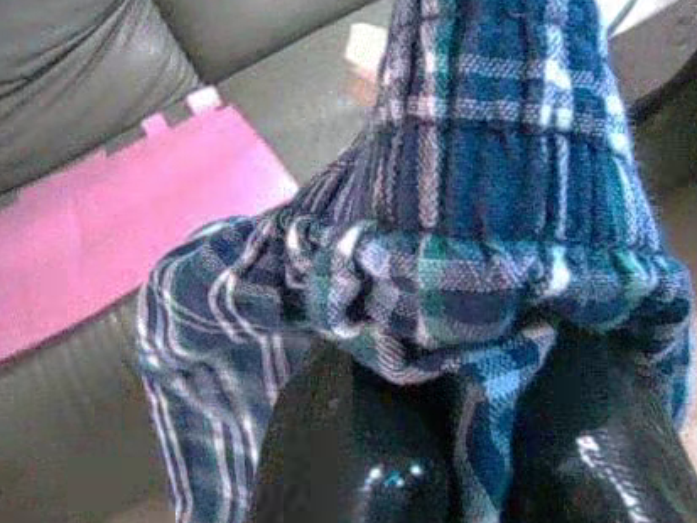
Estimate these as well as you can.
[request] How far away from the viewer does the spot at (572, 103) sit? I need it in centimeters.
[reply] 6.2 centimeters or so.
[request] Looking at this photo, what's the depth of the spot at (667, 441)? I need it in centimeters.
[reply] It's about 6.2 centimeters away.
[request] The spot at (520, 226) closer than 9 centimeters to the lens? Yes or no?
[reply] yes
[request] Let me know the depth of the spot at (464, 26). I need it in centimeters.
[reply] 6.1 centimeters or so.
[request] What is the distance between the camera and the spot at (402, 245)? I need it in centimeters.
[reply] 6.1 centimeters.
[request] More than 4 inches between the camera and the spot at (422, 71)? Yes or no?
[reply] no
